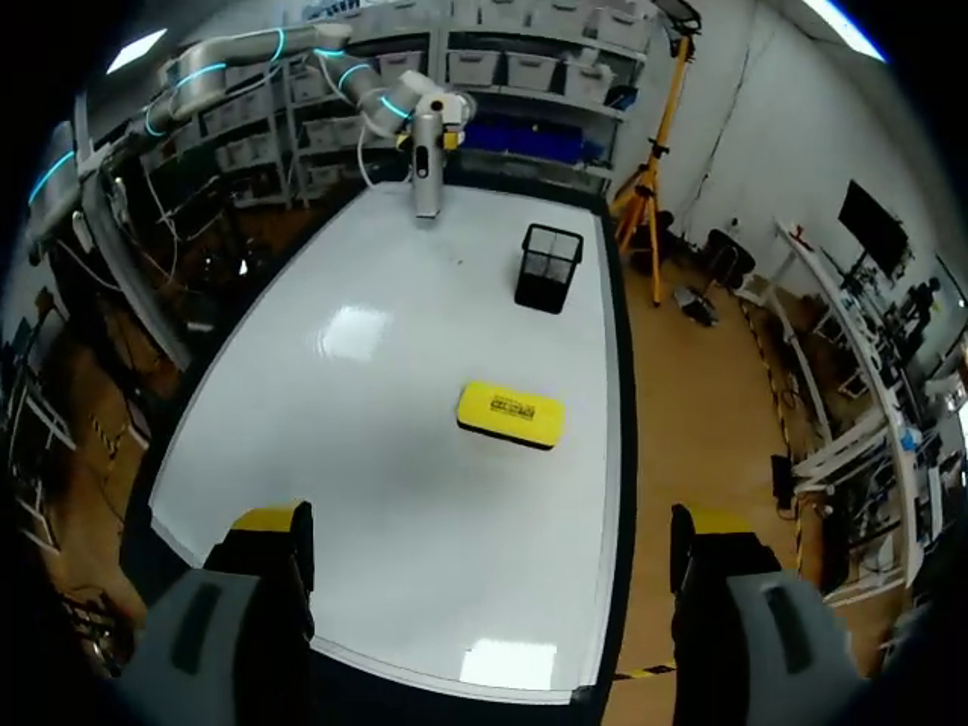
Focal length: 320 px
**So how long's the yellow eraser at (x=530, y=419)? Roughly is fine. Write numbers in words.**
One hundred nine millimetres.

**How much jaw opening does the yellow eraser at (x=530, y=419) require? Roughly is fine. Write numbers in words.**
Fifty-one millimetres.

